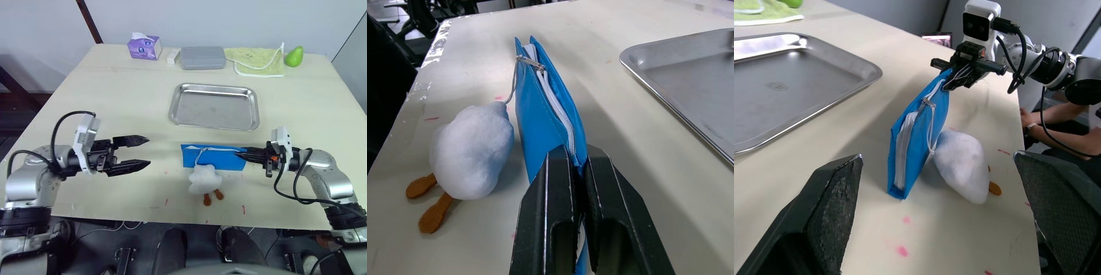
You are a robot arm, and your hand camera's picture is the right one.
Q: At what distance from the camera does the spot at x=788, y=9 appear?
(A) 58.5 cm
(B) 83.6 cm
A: (A)
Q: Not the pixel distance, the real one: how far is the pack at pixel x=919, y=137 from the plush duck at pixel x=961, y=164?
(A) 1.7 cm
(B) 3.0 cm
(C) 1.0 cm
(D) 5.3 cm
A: (D)
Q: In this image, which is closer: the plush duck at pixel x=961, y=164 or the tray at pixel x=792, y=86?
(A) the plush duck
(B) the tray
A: (A)
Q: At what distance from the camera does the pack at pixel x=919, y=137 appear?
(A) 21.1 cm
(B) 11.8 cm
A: (A)
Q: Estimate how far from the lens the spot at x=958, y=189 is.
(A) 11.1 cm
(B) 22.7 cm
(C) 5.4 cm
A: (B)
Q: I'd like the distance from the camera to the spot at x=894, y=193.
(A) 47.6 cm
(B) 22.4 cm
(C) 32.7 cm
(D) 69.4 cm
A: (B)
